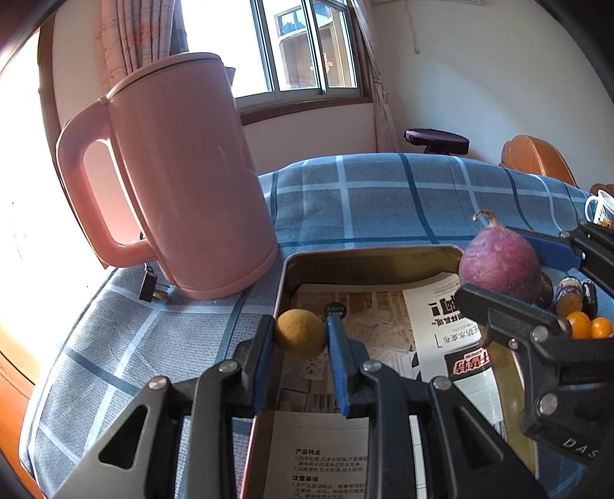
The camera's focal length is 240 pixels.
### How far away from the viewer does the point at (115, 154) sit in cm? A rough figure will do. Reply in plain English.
About 14 centimetres.

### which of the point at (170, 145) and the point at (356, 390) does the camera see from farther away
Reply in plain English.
The point at (170, 145) is farther.

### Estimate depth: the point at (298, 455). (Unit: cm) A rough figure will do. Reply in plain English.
About 11 centimetres.

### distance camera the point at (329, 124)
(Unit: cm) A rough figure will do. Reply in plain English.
I'd estimate 145 centimetres.

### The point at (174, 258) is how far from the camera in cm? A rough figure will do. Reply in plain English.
Approximately 20 centimetres.

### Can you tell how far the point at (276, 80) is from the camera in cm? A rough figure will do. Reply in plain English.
Around 106 centimetres.

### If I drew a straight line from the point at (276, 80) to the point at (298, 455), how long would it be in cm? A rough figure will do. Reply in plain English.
The distance is about 152 centimetres.

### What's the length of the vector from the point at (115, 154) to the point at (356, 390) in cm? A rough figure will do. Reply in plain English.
I'd say 23 centimetres.

